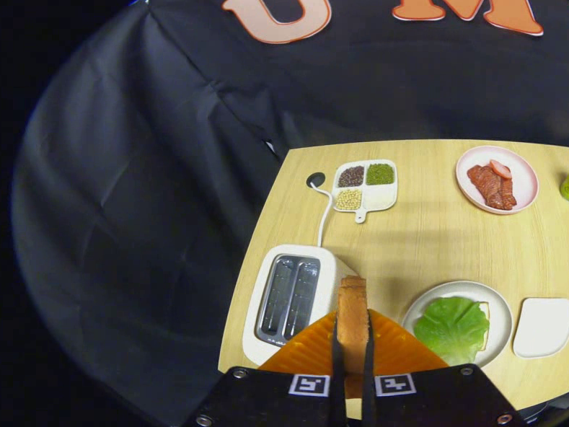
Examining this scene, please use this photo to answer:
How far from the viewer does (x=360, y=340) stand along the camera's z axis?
0.304 feet

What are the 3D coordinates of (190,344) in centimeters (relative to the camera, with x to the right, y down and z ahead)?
(-41.2, 55.0, 72.9)

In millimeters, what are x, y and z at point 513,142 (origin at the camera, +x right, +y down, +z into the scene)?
(607, -244, 396)

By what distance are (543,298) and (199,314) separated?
1036 mm

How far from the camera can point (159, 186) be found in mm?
776

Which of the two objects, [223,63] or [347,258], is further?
[223,63]

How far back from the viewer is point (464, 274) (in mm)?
324

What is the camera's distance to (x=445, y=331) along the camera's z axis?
10.64 inches

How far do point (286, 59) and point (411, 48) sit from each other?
37.6cm

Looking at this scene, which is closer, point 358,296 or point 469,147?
point 358,296

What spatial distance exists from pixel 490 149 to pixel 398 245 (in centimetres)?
38.2

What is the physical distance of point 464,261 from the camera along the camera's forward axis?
336 millimetres

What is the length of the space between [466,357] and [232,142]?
1031mm

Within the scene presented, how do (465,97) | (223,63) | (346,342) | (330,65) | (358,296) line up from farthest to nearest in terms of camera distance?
(223,63), (330,65), (465,97), (358,296), (346,342)

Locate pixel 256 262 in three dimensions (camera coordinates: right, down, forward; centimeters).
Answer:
(-7.6, 13.9, 59.2)

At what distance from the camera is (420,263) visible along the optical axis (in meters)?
0.383

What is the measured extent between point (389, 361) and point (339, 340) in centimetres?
2.9

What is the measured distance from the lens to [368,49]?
44.8 centimetres

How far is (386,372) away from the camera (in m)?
0.067

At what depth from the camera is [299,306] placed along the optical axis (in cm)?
30.2

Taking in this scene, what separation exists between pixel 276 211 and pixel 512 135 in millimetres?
749

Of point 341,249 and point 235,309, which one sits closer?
point 341,249

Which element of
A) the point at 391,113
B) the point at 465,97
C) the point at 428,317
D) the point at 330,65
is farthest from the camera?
the point at 391,113
